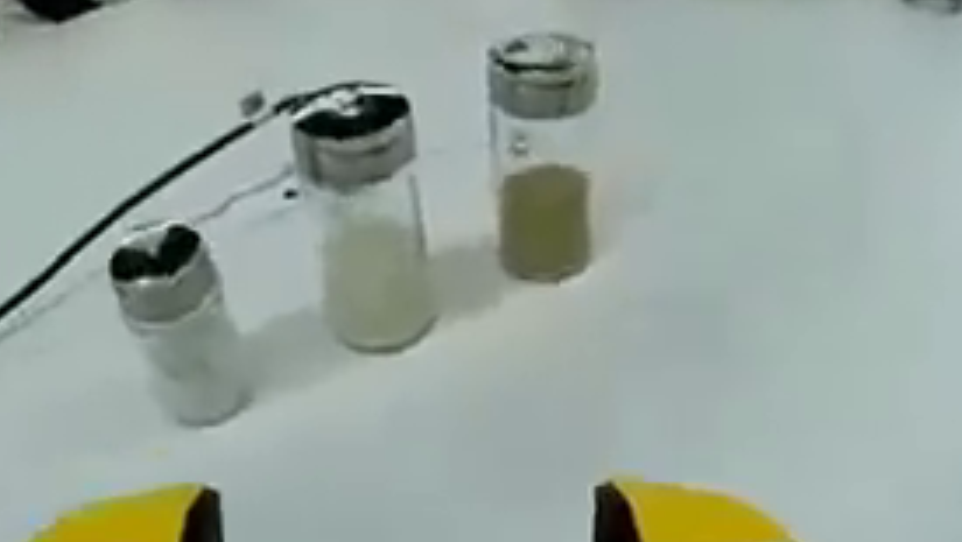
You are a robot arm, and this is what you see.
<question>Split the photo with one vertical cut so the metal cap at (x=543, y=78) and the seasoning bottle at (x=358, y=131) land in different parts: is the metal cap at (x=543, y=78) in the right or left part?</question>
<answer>Right.</answer>
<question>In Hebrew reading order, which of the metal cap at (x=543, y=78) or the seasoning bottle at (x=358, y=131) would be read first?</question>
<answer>The metal cap.</answer>
